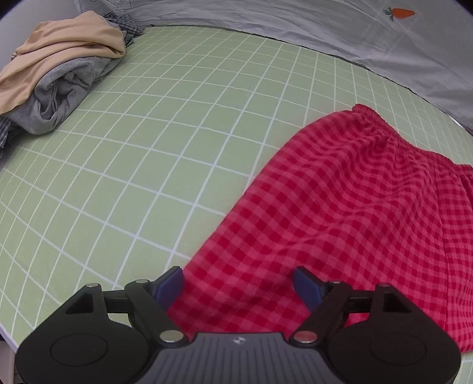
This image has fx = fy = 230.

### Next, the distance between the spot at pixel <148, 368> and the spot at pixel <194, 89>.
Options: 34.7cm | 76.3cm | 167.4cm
34.7cm

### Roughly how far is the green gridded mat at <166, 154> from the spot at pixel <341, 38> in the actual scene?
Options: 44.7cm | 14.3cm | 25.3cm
44.7cm

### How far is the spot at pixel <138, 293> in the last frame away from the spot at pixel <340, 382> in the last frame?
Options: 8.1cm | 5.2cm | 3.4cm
8.1cm

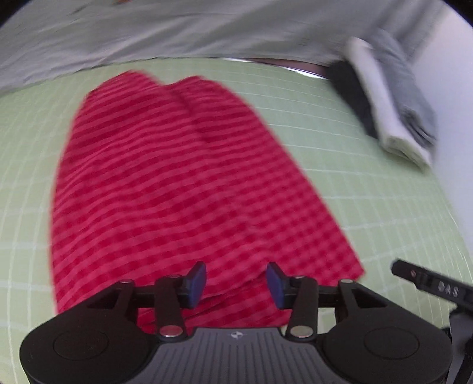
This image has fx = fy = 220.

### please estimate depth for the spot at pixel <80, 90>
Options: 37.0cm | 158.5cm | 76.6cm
37.0cm

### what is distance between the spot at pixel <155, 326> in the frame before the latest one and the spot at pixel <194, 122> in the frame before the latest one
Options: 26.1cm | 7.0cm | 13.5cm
26.1cm

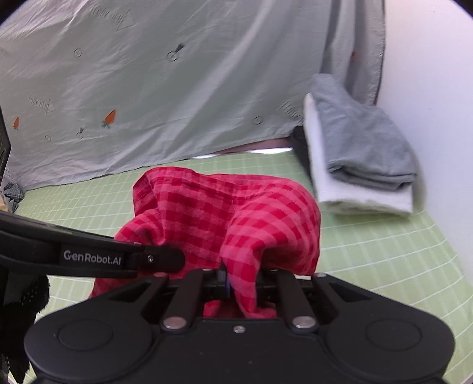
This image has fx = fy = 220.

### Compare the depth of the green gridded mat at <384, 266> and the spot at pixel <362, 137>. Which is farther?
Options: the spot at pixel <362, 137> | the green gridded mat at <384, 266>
the spot at pixel <362, 137>

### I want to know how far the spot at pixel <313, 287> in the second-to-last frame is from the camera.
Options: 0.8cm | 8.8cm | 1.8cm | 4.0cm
8.8cm

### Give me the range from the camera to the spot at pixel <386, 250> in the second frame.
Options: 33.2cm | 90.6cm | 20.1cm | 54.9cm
33.2cm

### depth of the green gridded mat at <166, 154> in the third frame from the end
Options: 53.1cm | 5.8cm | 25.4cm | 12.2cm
25.4cm

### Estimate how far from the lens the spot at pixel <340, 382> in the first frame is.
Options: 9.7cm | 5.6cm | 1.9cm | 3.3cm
3.3cm

